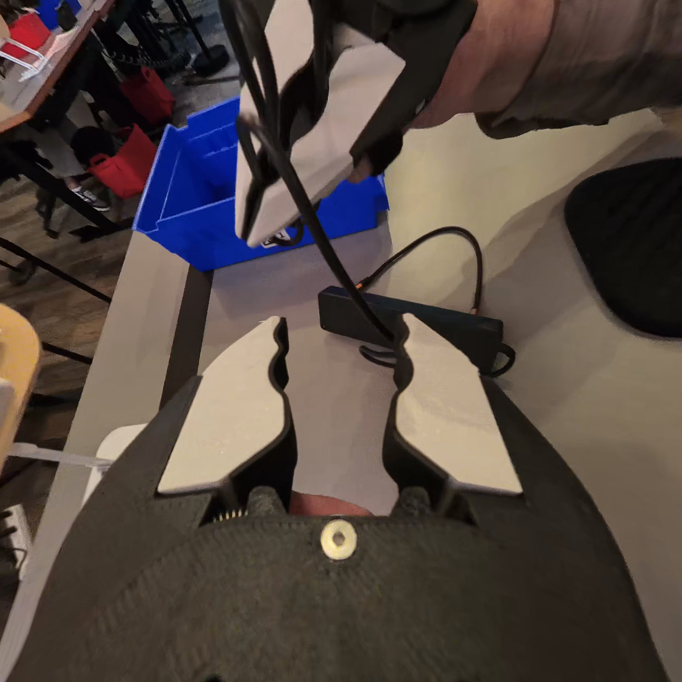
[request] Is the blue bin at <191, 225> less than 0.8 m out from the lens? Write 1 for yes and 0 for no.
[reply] 1
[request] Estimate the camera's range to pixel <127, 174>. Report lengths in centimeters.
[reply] Around 205.4 cm
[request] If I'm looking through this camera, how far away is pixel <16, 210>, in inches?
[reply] Around 108.5 in
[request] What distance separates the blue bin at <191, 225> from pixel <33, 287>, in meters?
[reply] Around 2.725 m
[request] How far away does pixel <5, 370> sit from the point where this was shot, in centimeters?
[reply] Around 19.2 cm
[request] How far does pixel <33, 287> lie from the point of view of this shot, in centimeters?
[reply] Around 208.8 cm
